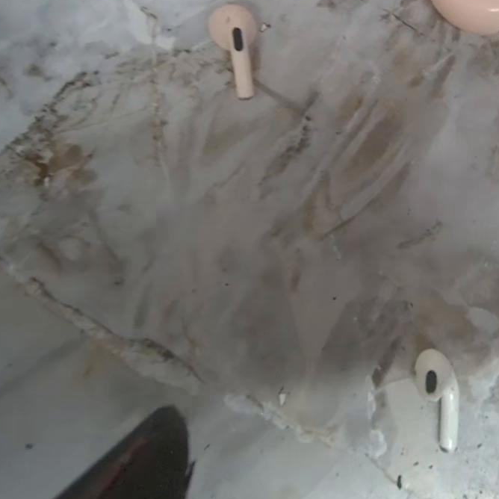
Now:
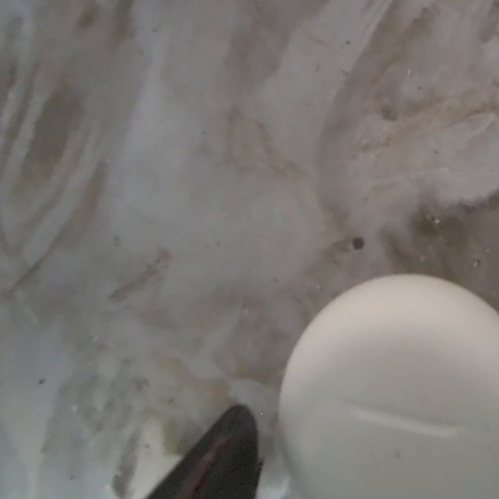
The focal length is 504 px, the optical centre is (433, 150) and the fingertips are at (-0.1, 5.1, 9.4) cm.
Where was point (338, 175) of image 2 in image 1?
out of view
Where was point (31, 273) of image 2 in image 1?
[343, 224]
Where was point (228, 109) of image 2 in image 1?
[492, 146]
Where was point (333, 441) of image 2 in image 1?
out of view
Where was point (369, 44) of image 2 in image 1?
out of view
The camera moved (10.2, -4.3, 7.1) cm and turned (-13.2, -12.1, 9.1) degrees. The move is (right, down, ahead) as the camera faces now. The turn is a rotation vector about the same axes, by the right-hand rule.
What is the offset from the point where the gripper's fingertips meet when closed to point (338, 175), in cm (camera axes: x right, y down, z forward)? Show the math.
Same point in image 1: out of view, so can't triangulate
Depth by eye ≈ 10.6 cm
Right of the camera = (x − centre x) × depth ÷ focal length = (338 − 433) × 10.6 ÷ 504 = -2.0 cm
Down from the camera = (y − centre y) × depth ÷ focal length = (175 − 150) × 10.6 ÷ 504 = 0.5 cm
From the fingertips = (right, down, depth) − fingertips = (-2.0, 0.5, 10.6) − (-0.1, 5.1, 9.4) = (-1.9, -4.6, 1.2) cm
Between the fingers? no
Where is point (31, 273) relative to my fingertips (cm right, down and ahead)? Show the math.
Same point in image 1: (343, 224)
Lens distortion: small
With the camera's turn undone = (343, 224) rotated by (13.2, 12.1, -9.1) degrees = (454, 112)
Parallax in x = 454 − 31 = 423 px
Pixels from centre = 454 − 433 = 21 px
Depth = (focal length × move right − pixels from centre × move ahead) ÷ parallax = (504 × 10.2 − 21 × 7.1) ÷ 423 = (5140.8 − 149.1) ÷ 423 = 4991.7 ÷ 423 = 11.8 cm
Right of the camera ≈ -9.4 cm
Down from the camera ≈ 2.7 cm
From the fingertips = (right, down, depth) − fingertips = (-9.4, 2.7, 11.8) − (-0.1, 5.1, 9.4) = (-9.3, -2.4, 2.4) cm
Between the fingers? no
